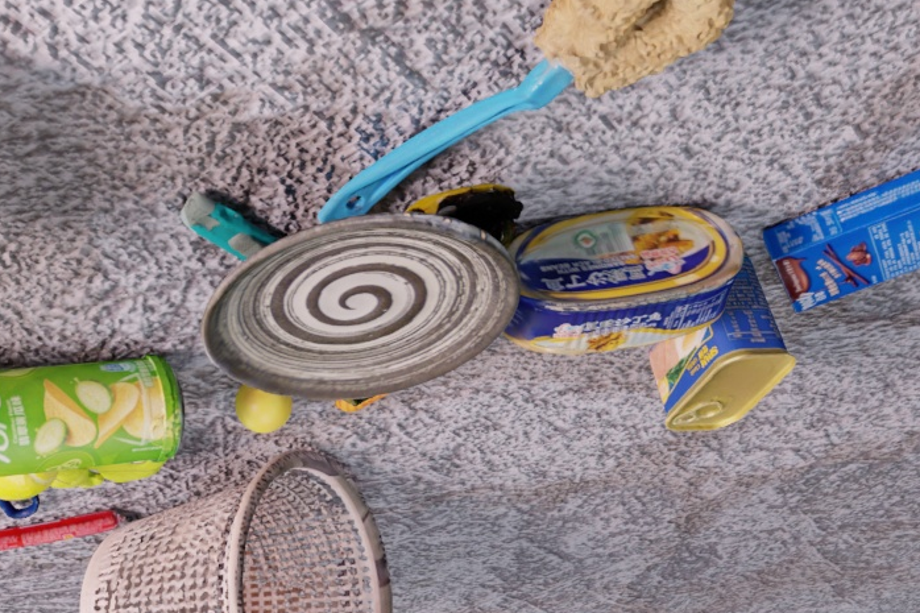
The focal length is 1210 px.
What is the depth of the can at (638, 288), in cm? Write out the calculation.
Opposite edges: (519, 290), (741, 264)
True size ~ 13.6 cm
Apparent size = sqrt((741 - 519)**2 + (290 - 264)**2) = 224 px
Depth = focal length * true size / apparent size = 1210 * 13.6 / 224 = 73.5 cm
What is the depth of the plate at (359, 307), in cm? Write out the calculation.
Opposite edges: (204, 345), (516, 269)
True size ~ 17.9 cm
Apparent size = sqrt((516 - 204)**2 + (345 - 269)**2) = 321 px
Depth = focal length * true size / apparent size = 1210 * 17.9 / 321 = 67.5 cm
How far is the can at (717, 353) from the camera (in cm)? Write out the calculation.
Opposite edges: (665, 425), (774, 319)
True size ~ 10.2 cm
Apparent size = sqrt((774 - 665)**2 + (425 - 319)**2) = 152 px
Depth = focal length * true size / apparent size = 1210 * 10.2 / 152 = 81.2 cm
